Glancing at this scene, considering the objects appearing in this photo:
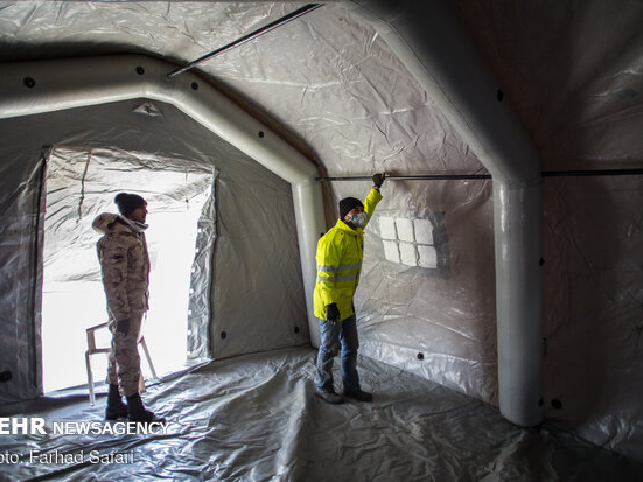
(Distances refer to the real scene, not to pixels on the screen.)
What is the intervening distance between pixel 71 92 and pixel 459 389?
2948 millimetres

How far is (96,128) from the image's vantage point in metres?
2.81

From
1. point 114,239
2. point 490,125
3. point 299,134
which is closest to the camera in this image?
point 490,125

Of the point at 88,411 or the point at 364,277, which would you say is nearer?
the point at 88,411

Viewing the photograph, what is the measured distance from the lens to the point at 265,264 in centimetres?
368

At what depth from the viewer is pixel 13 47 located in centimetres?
221

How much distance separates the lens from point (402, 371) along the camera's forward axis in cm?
326

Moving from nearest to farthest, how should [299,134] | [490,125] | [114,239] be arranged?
[490,125]
[114,239]
[299,134]

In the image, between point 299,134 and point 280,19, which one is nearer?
point 280,19

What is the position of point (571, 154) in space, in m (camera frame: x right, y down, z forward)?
(1.19, -0.41, 2.13)

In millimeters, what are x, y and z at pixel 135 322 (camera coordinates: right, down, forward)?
(-1062, 468, 2495)

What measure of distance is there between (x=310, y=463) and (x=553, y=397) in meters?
1.37

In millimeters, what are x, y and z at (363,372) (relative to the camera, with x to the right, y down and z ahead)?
(312, 983, 3284)

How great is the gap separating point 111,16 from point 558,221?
248 centimetres

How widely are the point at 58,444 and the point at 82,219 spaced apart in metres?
1.65

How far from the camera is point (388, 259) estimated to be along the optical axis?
3239mm

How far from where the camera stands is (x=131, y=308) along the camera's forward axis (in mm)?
2461

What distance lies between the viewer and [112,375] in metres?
2.54

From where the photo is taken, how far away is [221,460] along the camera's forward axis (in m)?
2.24

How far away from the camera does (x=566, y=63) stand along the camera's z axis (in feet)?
6.09

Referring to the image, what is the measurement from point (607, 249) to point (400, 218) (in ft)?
4.08

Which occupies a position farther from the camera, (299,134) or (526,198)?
(299,134)

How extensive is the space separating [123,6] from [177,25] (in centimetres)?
31
